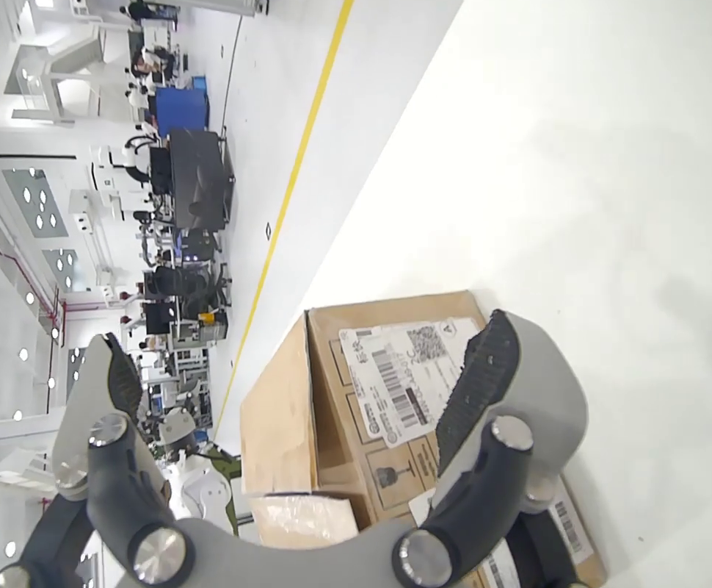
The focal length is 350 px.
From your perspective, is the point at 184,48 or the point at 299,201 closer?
the point at 299,201

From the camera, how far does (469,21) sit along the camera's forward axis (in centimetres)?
30.6

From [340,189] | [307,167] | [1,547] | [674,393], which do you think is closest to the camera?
[674,393]

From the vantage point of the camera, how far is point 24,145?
191.18 inches

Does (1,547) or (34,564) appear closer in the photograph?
(34,564)

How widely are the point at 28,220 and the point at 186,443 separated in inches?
297.80

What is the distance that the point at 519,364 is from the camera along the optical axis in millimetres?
88

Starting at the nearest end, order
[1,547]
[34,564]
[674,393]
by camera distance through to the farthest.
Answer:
[34,564] < [674,393] < [1,547]

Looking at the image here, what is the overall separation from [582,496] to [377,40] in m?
1.72

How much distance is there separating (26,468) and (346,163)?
6.79 m

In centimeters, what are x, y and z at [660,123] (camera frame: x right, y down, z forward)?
(16.6, -9.3, 20.3)

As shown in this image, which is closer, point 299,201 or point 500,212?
point 500,212

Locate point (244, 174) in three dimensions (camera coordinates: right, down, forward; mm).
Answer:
(-1057, -1116, 3223)

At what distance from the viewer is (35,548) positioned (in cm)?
5.6

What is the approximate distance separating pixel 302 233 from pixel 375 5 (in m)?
1.18

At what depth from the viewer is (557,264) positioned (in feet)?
0.86

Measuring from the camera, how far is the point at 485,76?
299 mm

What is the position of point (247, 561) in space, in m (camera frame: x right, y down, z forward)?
(-0.017, 0.043, 0.051)

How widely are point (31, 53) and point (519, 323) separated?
7.62 m

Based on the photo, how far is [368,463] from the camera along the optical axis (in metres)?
0.20

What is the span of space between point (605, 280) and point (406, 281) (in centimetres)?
20.7

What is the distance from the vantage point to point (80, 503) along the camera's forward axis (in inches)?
2.60

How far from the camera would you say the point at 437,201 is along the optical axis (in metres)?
0.36
